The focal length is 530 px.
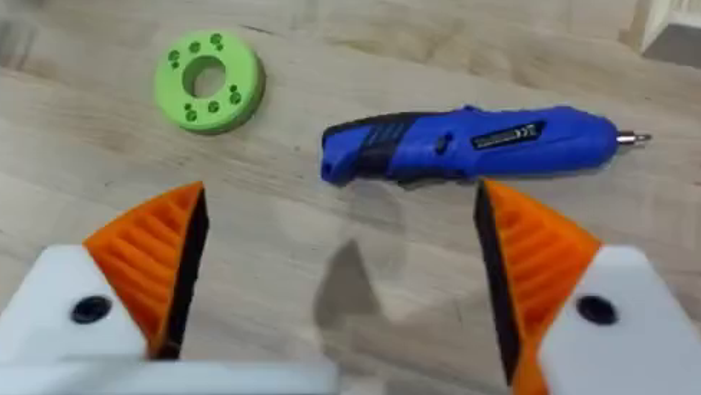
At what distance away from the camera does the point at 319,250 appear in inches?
15.85

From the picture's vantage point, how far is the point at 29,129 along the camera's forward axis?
1.493 ft

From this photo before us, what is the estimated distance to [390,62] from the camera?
1.389ft

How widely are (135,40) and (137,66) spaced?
0.084 ft

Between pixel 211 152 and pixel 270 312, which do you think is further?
pixel 211 152

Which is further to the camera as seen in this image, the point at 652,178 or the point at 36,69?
the point at 36,69

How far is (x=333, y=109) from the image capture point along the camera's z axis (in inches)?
16.62

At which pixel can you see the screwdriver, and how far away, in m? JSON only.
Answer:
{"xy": [474, 145], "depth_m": 0.360}

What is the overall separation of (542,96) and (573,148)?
67 millimetres

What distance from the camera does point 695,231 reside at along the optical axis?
372 mm

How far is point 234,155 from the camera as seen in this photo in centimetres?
42.5

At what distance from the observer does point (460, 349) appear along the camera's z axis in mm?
378

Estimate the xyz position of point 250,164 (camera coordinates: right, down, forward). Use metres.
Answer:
(-0.081, -0.027, 0.423)

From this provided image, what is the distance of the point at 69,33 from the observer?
1.538ft

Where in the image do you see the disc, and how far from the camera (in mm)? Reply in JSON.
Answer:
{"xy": [209, 79], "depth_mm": 438}

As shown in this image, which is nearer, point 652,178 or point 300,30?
point 652,178

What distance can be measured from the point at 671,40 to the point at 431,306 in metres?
0.25

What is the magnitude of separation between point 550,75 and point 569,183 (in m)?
0.09

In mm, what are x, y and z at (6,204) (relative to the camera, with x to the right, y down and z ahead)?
(-298, 6, 444)
